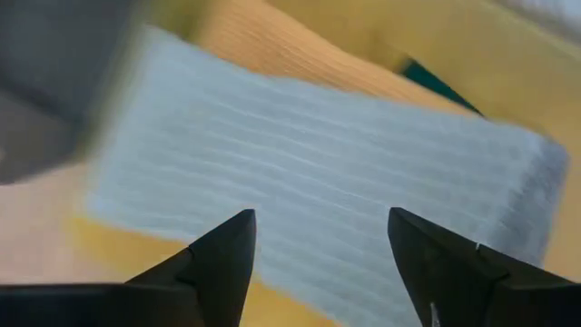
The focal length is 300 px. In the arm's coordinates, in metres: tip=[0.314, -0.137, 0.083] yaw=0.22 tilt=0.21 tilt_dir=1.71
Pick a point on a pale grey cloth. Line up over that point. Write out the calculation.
Pale grey cloth: at (309, 173)
Going straight down, the gripper lands at: (313, 199)
Error right in the picture ~ -0.002 m
Error up in the picture ~ 0.012 m
Picture right, in the arm's axes = (cos(yaw), sin(yaw)) = (cos(0.22), sin(0.22)) = (0.976, 0.218)
Picture up, in the arm's axes = (-sin(yaw), cos(yaw)) = (-0.218, 0.976)
Move = error right * picture right + error up * picture up = -0.002 * (0.976, 0.218) + 0.012 * (-0.218, 0.976) = (-0.005, 0.011) m
New position = tip + move = (0.314, -0.137) + (-0.005, 0.011) = (0.309, -0.126) m
Length of the move = sqrt((-0.005)**2 + 0.011**2) = 0.012 m
Already lined up (within 0.02 m)? 0.012 < 0.02, so yes
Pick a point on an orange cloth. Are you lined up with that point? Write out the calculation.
Orange cloth: at (263, 45)
Going straight down, the gripper lands at: (313, 199)
Error right in the picture ~ -0.024 m
Error up in the picture ~ 0.075 m
Picture right, in the arm's axes = (cos(yaw), sin(yaw)) = (cos(0.22), sin(0.22)) = (0.976, 0.218)
Picture up, in the arm's axes = (-sin(yaw), cos(yaw)) = (-0.218, 0.976)
Move = error right * picture right + error up * picture up = -0.024 * (0.976, 0.218) + 0.075 * (-0.218, 0.976) = (-0.040, 0.068) m
New position = tip + move = (0.314, -0.137) + (-0.040, 0.068) = (0.274, -0.069) m
Length of the move = sqrt((-0.040)**2 + 0.068**2) = 0.079 m
Lined up (within 0.02 m)? 0.079 >= 0.02, so no
